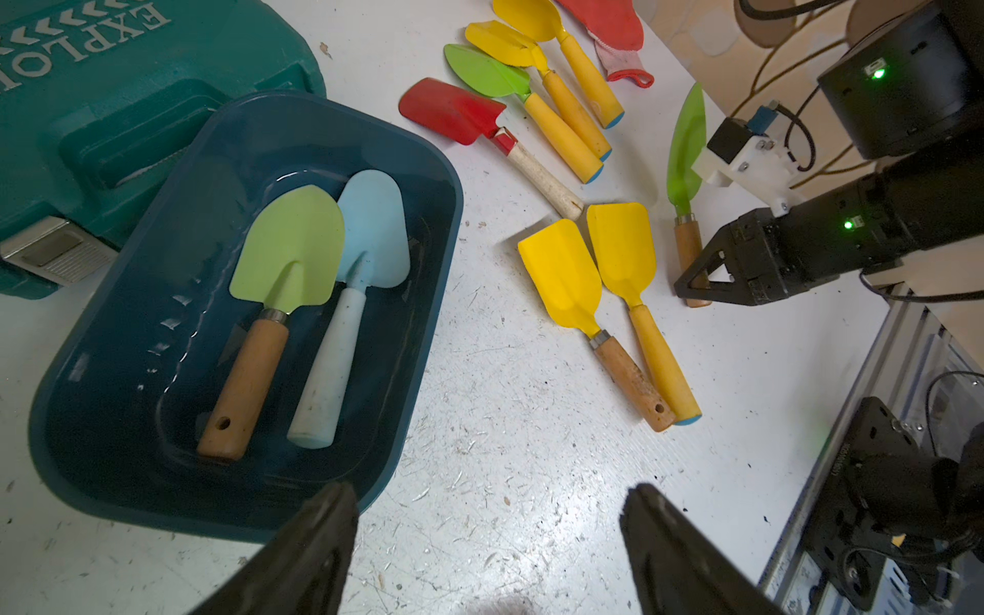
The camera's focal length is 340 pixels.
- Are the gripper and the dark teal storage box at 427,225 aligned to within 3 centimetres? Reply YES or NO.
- NO
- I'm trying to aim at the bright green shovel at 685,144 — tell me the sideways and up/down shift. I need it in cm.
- 18.6 centimetres right / 7.0 centimetres up
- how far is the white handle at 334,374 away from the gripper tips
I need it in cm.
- about 16.2 centimetres
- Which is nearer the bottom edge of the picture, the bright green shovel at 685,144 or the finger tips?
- the finger tips
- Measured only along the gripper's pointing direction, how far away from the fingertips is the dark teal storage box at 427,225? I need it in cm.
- about 22.5 centimetres
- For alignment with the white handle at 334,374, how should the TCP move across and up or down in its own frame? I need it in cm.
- 10.1 centimetres left / 4.9 centimetres down
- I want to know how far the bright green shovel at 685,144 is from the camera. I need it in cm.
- about 32.8 centimetres
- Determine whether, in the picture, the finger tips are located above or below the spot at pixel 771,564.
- above
